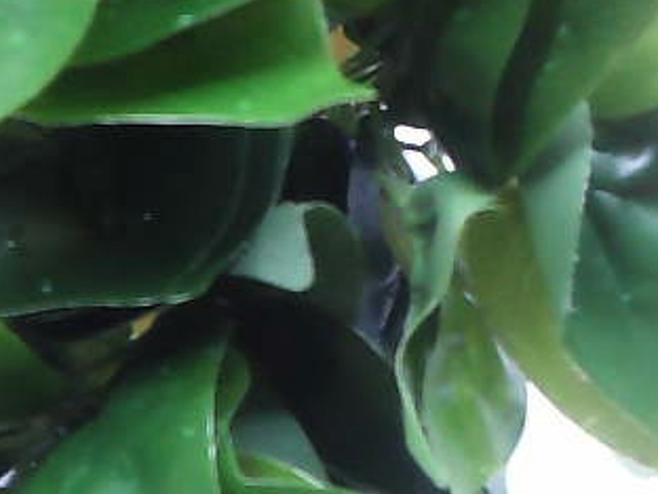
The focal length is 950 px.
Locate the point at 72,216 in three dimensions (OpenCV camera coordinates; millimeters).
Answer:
(-38, -5, 141)

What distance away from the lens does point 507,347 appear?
16.0 cm

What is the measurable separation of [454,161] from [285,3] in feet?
0.19

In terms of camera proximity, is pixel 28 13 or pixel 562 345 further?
pixel 562 345

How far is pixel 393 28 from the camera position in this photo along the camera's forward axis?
0.527 ft

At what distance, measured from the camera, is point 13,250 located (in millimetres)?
138

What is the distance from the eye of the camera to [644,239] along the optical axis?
0.15 meters

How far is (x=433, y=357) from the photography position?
0.15 m

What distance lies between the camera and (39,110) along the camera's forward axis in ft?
0.34

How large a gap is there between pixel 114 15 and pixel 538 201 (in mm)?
72

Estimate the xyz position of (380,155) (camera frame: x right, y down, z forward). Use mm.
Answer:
(9, -17, 173)

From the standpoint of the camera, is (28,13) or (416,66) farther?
(416,66)

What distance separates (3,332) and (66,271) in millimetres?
12

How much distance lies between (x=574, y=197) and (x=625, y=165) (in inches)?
0.60

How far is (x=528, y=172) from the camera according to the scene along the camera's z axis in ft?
0.49

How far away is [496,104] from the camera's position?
148 mm

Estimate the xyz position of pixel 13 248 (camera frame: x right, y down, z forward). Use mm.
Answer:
(-47, 0, 139)

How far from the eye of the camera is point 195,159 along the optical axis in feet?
0.45

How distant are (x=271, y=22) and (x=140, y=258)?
0.04m
